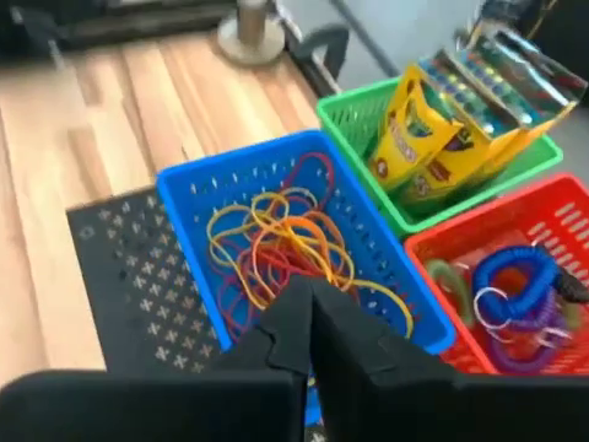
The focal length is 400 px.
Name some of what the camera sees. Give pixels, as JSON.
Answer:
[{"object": "blue basket", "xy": [182, 195]}]

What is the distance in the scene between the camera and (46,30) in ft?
1.630

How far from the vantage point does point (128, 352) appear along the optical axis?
22.7 centimetres

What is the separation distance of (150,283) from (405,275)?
0.157 meters

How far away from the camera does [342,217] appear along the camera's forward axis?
0.858 ft

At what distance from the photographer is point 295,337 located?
0.230 feet

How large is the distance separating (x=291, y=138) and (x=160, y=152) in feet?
0.876

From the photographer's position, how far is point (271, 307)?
0.083 m

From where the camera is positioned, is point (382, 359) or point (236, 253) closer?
point (382, 359)

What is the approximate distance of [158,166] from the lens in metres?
0.457

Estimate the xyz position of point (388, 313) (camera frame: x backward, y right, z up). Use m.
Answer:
(-0.243, 0.057, -0.056)

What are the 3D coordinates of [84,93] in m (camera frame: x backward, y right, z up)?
(-0.493, -0.267, 0.161)

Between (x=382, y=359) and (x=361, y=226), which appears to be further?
(x=361, y=226)

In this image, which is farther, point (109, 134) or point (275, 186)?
point (109, 134)

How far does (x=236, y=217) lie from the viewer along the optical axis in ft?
0.891

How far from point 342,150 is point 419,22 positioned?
7.209 feet

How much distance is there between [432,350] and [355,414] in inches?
6.05

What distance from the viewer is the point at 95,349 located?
34.8 centimetres
